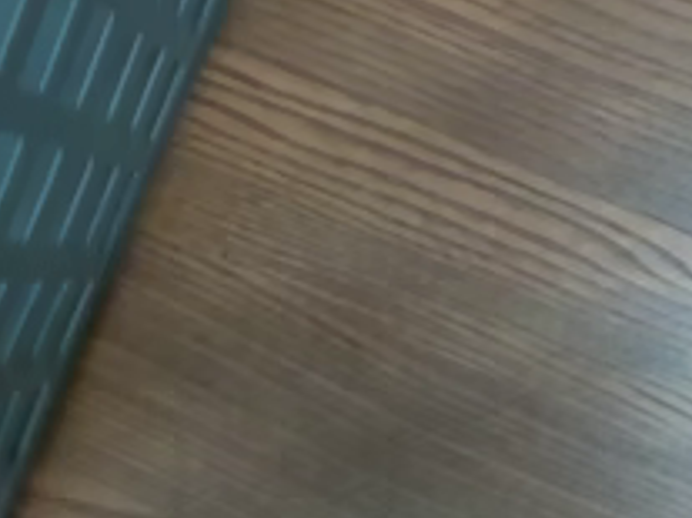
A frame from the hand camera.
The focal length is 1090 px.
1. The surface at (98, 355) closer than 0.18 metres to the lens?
No.
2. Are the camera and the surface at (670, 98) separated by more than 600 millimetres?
No.
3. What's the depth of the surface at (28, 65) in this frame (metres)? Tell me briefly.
In camera coordinates, the surface at (28, 65) has a depth of 0.257 metres.
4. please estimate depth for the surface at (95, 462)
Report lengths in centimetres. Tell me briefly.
The surface at (95, 462) has a depth from the camera of 40.6 centimetres.
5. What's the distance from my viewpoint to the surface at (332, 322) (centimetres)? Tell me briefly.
The range from the camera to the surface at (332, 322) is 39.0 centimetres.
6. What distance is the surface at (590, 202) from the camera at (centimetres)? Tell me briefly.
From the viewpoint of this photo, the surface at (590, 202) is 37.3 centimetres away.
